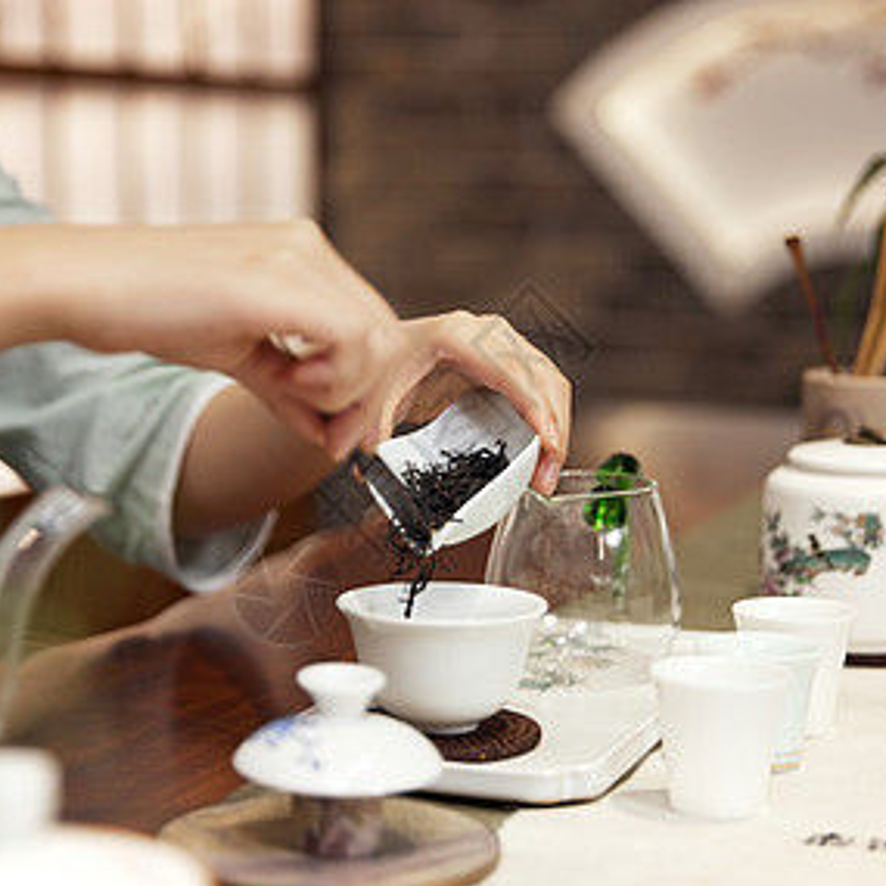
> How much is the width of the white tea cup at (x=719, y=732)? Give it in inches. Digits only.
1.9
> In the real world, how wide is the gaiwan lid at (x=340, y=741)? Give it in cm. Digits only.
7.3
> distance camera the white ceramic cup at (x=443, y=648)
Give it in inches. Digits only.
47.3
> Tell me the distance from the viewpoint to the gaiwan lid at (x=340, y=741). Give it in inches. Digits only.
41.2
